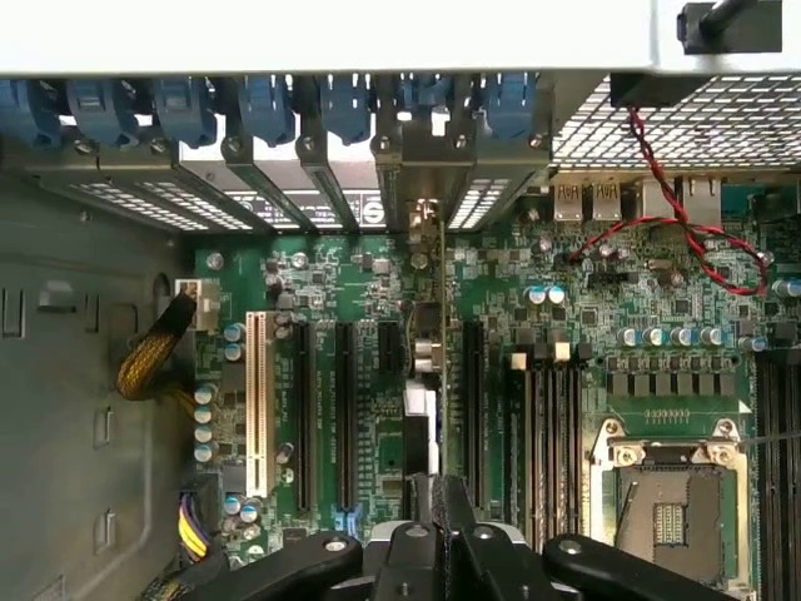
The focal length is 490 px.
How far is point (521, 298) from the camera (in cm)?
24.2
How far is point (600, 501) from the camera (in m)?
0.238
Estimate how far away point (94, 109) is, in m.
0.119
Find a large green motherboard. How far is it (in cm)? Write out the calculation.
Pixel: (596, 376)
Edges: (196, 372), (756, 410)
Span in pixels = √((756 - 196)² + (410 - 372)²) = 561 px
Actual span ≈ 27.5 cm
Distance from the camera = focal length · actual span / span in pixels = 490 · 27.5 / 561 = 24.0 cm
